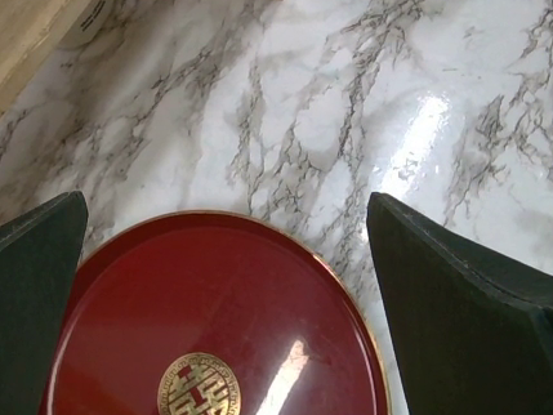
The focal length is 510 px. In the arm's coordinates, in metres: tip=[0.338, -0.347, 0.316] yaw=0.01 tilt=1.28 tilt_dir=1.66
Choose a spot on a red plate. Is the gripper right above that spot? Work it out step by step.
Red plate: at (209, 334)
Going straight down, the gripper lands at: (325, 298)
Gap right in the image ≈ -0.099 m
Gap up in the image ≈ -0.027 m
Image right, in the arm's axes = (cos(yaw), sin(yaw)) = (cos(0.01), sin(0.01)) = (1.000, 0.010)
Image up, in the arm's axes = (-sin(yaw), cos(yaw)) = (-0.010, 1.000)
Move = gap right × image right + gap up × image up = -0.099 × (1.000, 0.010) + (-0.027) × (-0.010, 1.000) = (-0.099, -0.028) m
Goal = tip + move = (0.338, -0.347) + (-0.099, -0.028) = (0.239, -0.375) m
Length of the move = √((-0.099)² + (-0.028)²) = 0.103 m
Lined up (within 0.02 m)? 0.103 ≥ 0.02, so no
